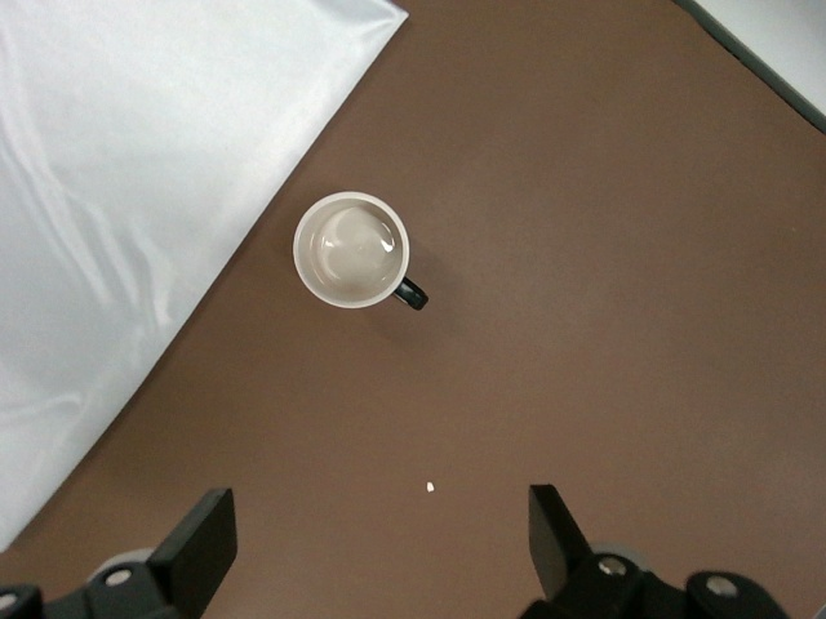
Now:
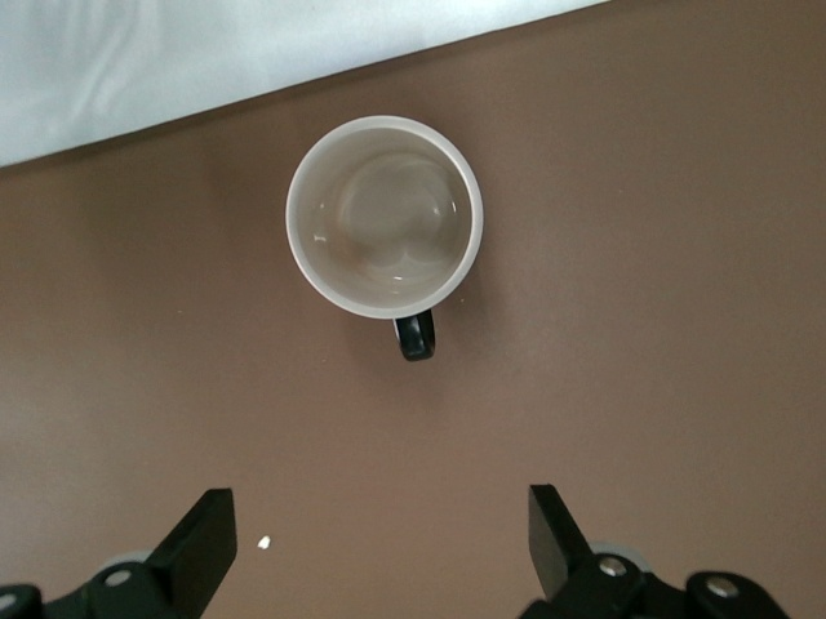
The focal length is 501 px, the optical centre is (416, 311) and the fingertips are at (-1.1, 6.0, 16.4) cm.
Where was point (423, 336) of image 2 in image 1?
[415, 291]
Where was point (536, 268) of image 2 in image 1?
[446, 217]
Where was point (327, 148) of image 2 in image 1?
[299, 240]
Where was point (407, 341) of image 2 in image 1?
[409, 299]
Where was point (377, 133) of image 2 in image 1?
[315, 216]
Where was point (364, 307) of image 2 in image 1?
[372, 298]
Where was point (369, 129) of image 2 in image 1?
[310, 218]
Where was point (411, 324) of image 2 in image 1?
[403, 289]
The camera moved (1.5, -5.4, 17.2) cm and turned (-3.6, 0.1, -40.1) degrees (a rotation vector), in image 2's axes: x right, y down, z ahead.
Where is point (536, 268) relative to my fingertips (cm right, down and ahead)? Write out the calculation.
Same point in image 1: (446, 217)
Lens distortion: small
With the camera's turn undone = (446, 217) rotated by (3.6, -0.1, 40.1) degrees = (510, 228)
Disparity in y = 228 − 268 = -40 px
Pixels from centre = 228 − 311 = -83 px
Depth = (focal length × move down − pixels from centre × move ahead) / disparity = (501 × (-5.4) − (-83) × 17.2) / (-40) = (-2705.4 − (-1427.6)) / (-40) = -1277.8 / (-40) = 31.9 cm
Right of the camera = (x − centre x) × depth / focal length = (536 − 416) × 31.9 / 501 = 7.6 cm
Down from the camera = (y − centre y) × depth / focal length = (268 − 311) × 31.9 / 501 = -2.7 cm
From the fingertips = (right, down, depth) − fingertips = (7.6, -2.7, 31.9) − (-1.1, 6.0, 16.4) = (8.7, -8.7, 15.5) cm
Between the fingers? no
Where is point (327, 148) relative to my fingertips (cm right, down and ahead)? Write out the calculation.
Same point in image 1: (299, 240)
Lens distortion: small
With the camera's turn undone = (299, 240) rotated by (3.6, -0.1, 40.1) degrees = (381, 150)
Disparity in x = 381 − 327 = 54 px
Pixels from centre = 381 − 416 = -35 px
Depth = (focal length × move right − pixels from centre × move ahead) / disparity = (501 × 1.5 − (-35) × 17.2) / 54 = (751.5 − (-602)) / 54 = 1353.5 / 54 = 25.1 cm
Right of the camera = (x − centre x) × depth / focal length = (327 − 416) × 25.1 / 501 = -4.5 cm
Down from the camera = (y − centre y) × depth / focal length = (148 − 311) × 25.1 / 501 = -8.2 cm
From the fingertips = (right, down, depth) − fingertips = (-4.5, -8.2, 25.1) − (-1.1, 6.0, 16.4) = (-3.4, -14.2, 8.7) cm
Between the fingers? no
